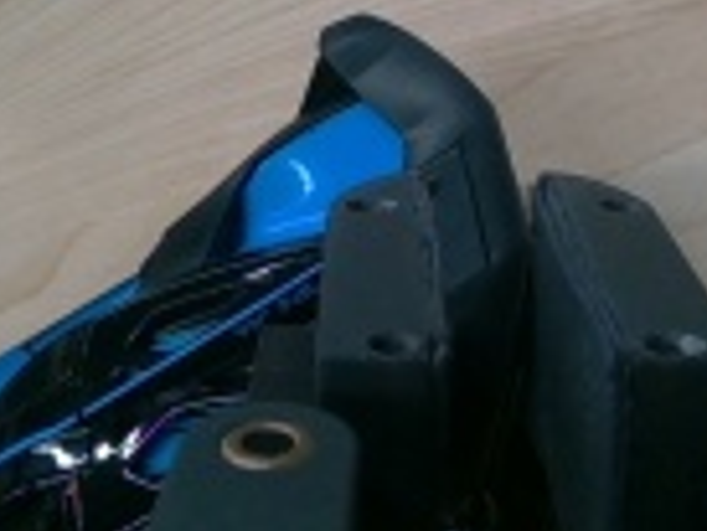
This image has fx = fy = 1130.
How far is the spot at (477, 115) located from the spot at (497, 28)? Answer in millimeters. 59 millimetres
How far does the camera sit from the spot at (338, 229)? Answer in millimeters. 91 millimetres
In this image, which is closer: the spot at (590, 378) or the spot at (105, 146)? The spot at (590, 378)
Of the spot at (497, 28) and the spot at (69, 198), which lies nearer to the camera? The spot at (497, 28)
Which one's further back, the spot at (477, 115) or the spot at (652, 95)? The spot at (652, 95)
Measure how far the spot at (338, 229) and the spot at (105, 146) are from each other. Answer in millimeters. 154 millimetres
